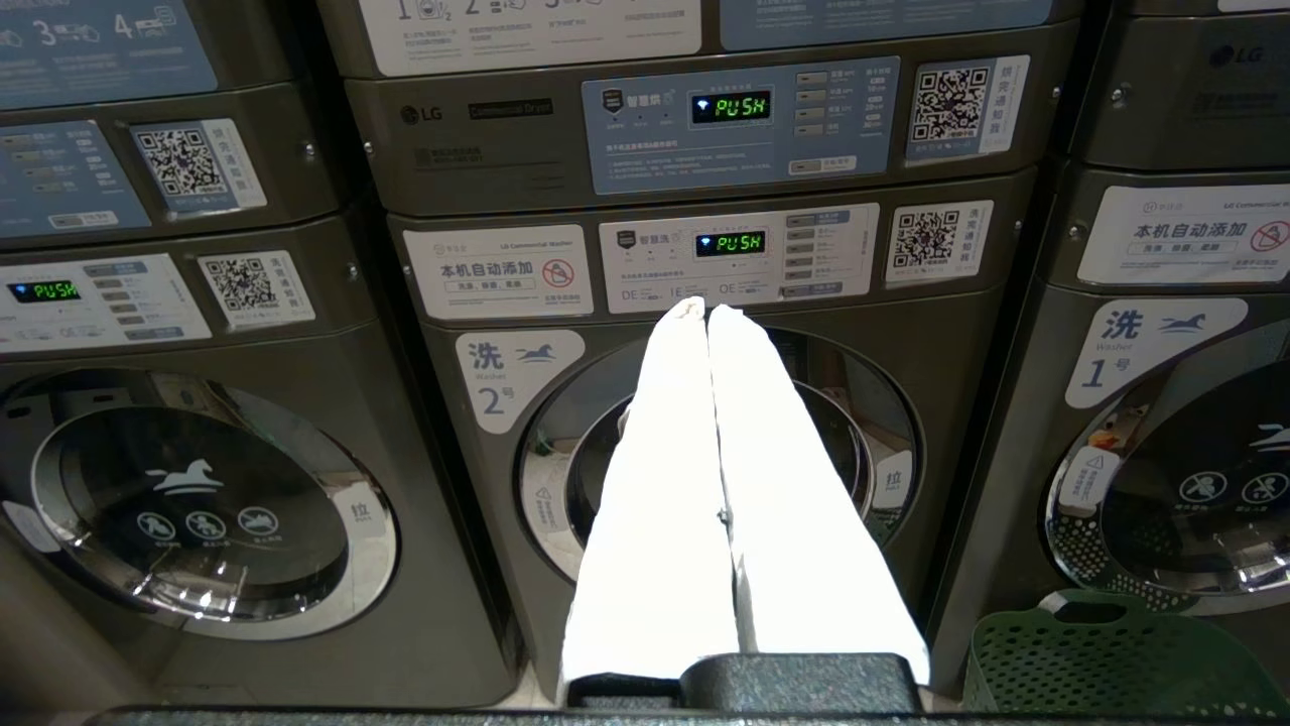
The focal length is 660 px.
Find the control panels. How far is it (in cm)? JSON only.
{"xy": [741, 132], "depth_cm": 61.2}
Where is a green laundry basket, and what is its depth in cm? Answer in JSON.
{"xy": [1108, 664], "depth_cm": 104.9}
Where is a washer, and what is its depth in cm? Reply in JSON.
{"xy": [836, 353], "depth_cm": 77.1}
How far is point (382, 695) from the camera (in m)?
1.201
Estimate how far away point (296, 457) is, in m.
0.875
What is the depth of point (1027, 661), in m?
1.068
